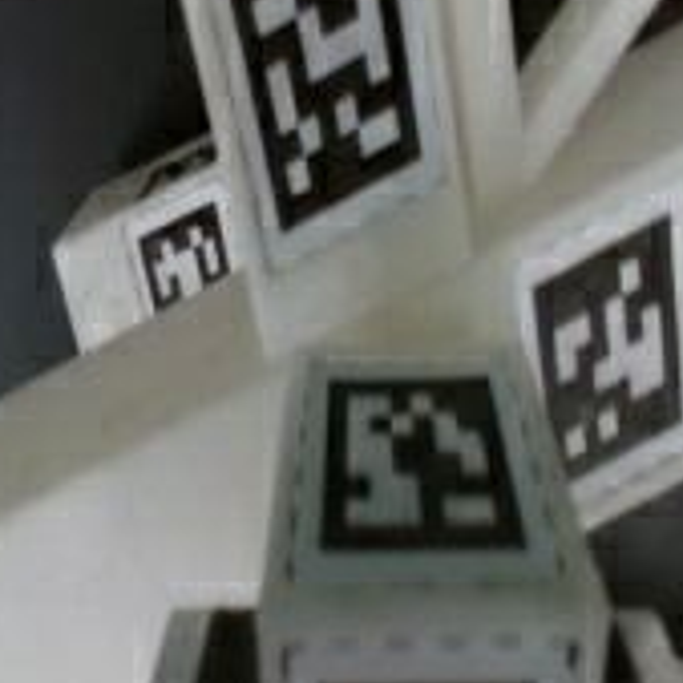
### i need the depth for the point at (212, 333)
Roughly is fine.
about 11 cm

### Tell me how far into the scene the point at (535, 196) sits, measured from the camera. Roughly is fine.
about 9 cm

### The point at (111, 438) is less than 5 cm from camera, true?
nope

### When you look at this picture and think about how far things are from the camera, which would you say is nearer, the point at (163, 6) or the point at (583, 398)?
the point at (583, 398)

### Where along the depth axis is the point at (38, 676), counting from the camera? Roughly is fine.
about 11 cm

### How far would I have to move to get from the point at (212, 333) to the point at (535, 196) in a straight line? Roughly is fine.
about 5 cm

